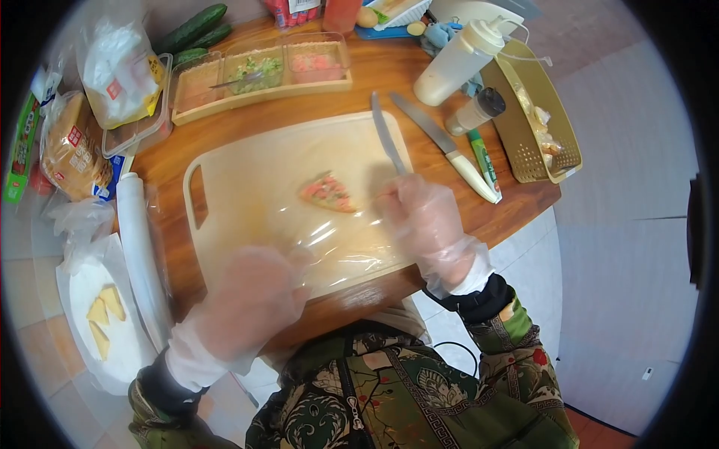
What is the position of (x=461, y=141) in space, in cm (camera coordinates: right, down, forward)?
(19.1, -16.0, 35.5)

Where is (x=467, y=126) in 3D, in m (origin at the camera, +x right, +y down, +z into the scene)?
(0.178, -0.165, 0.303)

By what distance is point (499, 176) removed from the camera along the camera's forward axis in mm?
383

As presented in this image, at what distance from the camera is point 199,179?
0.27 metres

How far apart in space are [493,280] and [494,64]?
382 millimetres

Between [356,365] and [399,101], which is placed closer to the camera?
[356,365]

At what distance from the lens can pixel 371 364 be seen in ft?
0.85

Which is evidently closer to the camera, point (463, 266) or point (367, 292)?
point (463, 266)

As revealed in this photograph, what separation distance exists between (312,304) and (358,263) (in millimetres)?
85

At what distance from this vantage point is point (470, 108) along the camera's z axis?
10.81 inches

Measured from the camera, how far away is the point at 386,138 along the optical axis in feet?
1.06

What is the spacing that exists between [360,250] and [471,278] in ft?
0.49

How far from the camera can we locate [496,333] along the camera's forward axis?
9.40 inches

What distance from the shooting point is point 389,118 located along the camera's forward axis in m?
0.32

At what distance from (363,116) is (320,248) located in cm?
20.2

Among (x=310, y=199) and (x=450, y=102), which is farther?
(x=450, y=102)

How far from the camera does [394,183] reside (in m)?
0.27

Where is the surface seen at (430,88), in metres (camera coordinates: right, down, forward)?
(0.122, -0.227, 0.300)

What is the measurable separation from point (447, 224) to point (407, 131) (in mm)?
176

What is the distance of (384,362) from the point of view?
26.4 centimetres

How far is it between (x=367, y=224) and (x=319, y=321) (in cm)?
15.3
